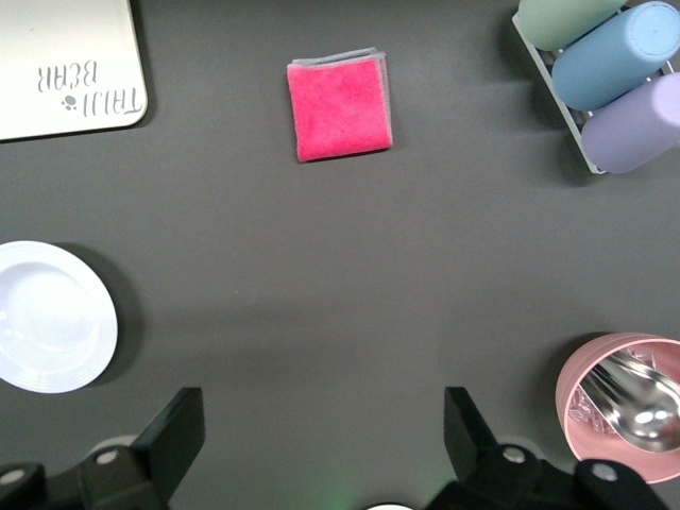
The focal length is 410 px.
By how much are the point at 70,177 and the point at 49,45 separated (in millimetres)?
167

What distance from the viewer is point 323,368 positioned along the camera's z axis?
1.952 feet

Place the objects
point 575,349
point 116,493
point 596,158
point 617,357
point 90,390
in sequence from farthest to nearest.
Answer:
1. point 90,390
2. point 575,349
3. point 617,357
4. point 596,158
5. point 116,493

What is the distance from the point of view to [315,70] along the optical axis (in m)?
0.50

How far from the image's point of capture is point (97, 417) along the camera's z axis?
628 mm

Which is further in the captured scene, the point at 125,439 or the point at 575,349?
the point at 125,439

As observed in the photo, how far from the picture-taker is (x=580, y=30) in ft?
1.35

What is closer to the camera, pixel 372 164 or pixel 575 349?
pixel 372 164

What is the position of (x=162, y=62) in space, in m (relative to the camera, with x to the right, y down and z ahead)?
(-0.232, -0.249, 0.521)

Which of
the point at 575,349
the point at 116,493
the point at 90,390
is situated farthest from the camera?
the point at 90,390

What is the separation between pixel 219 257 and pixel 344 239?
0.576 ft

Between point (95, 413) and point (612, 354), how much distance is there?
748 mm

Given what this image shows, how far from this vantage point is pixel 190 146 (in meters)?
0.54

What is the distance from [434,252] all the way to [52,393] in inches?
24.06

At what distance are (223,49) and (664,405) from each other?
715 millimetres

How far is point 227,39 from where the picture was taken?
513 mm

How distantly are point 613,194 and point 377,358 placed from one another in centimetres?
38.3

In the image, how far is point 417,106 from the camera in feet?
1.71

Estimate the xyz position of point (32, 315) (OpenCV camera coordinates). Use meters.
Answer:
(-0.448, 0.084, 0.587)

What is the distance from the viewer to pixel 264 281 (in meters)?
0.57

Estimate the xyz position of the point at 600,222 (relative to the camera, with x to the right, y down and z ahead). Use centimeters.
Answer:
(34.0, -4.5, 53.9)

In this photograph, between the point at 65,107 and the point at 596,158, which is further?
the point at 65,107

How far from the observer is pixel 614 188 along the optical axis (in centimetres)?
53.0
